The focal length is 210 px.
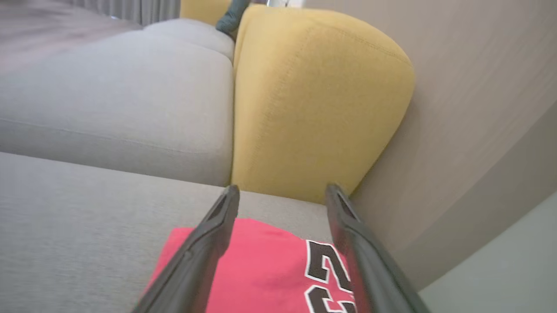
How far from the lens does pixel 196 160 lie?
19.51 inches

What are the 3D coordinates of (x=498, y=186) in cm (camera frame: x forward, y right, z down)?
(32.2, 34.5, 2.0)

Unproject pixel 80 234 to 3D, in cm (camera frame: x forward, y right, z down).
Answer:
(22.3, -21.4, 6.6)

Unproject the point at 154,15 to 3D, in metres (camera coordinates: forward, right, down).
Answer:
(2.841, -1.704, -2.162)

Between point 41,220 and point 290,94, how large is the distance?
0.372 meters

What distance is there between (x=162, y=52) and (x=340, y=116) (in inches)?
32.87

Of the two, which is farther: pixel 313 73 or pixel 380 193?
pixel 380 193

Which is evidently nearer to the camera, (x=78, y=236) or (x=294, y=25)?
(x=78, y=236)

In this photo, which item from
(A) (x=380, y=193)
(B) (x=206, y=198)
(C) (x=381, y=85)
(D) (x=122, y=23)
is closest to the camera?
(B) (x=206, y=198)

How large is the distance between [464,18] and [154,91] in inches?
28.00

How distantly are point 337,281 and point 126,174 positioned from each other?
1.108 feet

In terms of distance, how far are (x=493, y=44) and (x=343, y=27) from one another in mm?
245

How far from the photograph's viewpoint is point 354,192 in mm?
590

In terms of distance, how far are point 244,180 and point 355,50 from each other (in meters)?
0.341

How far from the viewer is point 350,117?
0.411m

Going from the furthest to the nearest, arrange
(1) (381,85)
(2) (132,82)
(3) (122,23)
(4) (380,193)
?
(3) (122,23), (2) (132,82), (4) (380,193), (1) (381,85)

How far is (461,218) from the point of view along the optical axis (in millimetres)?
364

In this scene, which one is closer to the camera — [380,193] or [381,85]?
[381,85]

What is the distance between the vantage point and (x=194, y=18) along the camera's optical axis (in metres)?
2.202

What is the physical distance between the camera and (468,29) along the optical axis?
1.198ft

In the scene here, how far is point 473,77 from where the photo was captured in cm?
35.2

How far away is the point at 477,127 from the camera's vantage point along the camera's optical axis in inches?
13.32

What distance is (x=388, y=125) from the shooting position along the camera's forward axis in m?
0.435
